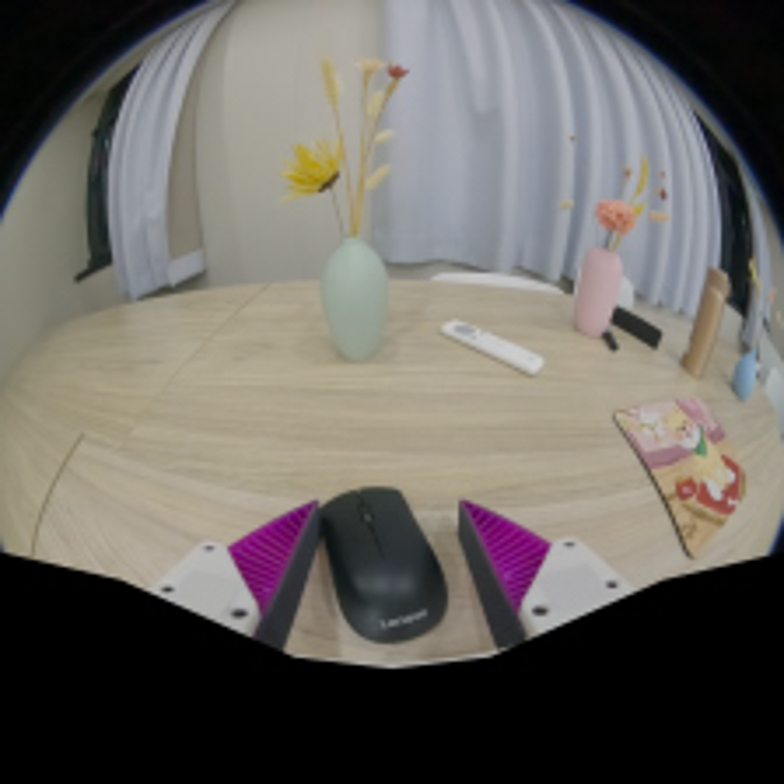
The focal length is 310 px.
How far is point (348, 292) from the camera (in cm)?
28.5
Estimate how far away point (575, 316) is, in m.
0.43
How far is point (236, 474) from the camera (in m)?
0.22
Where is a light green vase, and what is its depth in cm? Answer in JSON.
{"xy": [355, 285], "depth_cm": 28.2}
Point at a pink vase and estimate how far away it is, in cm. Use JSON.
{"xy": [603, 271], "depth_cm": 35.1}
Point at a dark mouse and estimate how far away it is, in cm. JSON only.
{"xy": [390, 586], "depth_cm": 11.0}
